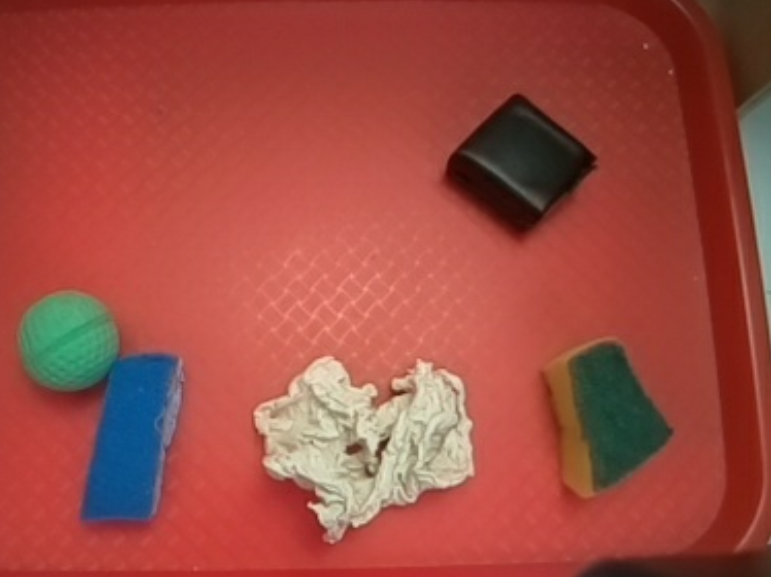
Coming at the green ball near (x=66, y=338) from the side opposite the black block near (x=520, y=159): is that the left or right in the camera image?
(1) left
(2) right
1

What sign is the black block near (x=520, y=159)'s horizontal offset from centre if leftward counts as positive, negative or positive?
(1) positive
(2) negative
2

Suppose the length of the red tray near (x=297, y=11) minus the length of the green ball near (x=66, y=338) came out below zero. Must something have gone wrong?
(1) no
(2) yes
2

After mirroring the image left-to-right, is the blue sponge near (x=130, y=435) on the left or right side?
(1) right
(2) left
1

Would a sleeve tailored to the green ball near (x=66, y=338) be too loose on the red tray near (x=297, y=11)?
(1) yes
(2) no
2

